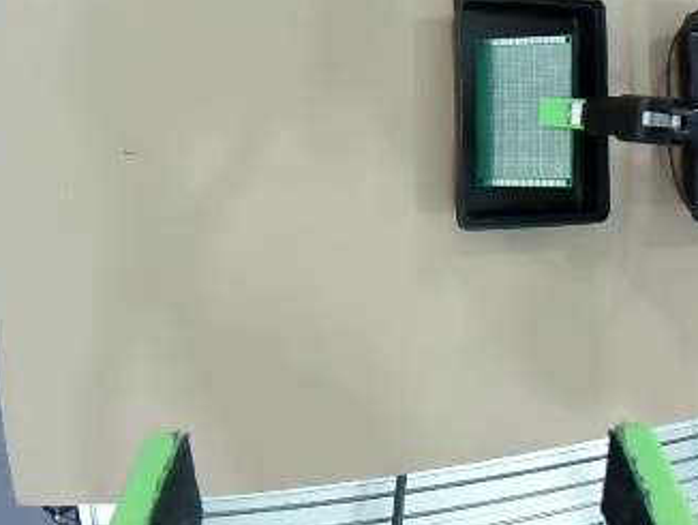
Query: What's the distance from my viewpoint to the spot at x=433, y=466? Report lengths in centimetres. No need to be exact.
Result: ~65 centimetres.
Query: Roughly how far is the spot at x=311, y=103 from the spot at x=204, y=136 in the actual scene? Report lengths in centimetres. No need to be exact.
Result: ~9 centimetres.
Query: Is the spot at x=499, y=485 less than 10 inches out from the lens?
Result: No.
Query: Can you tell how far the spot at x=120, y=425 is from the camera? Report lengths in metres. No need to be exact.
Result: ~0.58 metres.
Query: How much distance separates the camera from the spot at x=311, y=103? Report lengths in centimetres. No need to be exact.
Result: ~58 centimetres.
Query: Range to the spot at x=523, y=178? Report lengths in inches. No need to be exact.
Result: ~25 inches.
